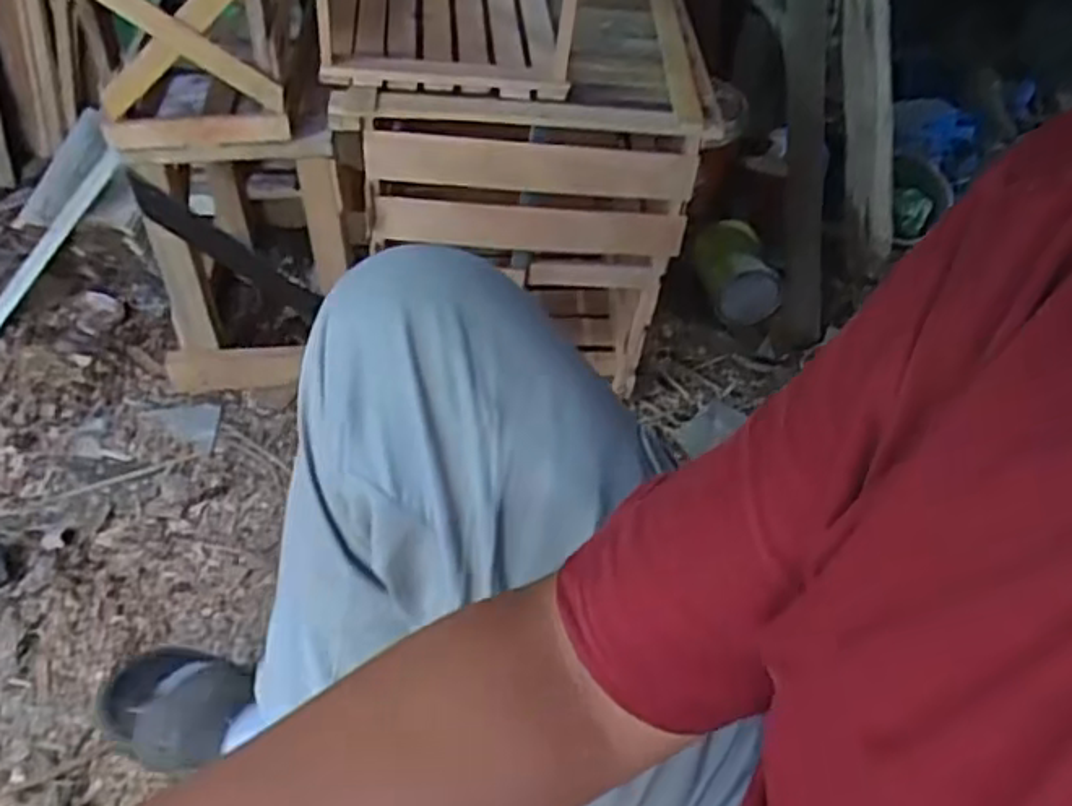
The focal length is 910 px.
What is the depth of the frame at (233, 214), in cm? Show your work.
Opposite edges: (228, 145), (272, 388)
True size ~ 29.7 cm
Size in the image = sqrt((272 - 228)**2 + (388 - 145)**2) = 247 px
Depth = focal length * true size / size in the image = 910 * 29.7 / 247 = 109.4 cm
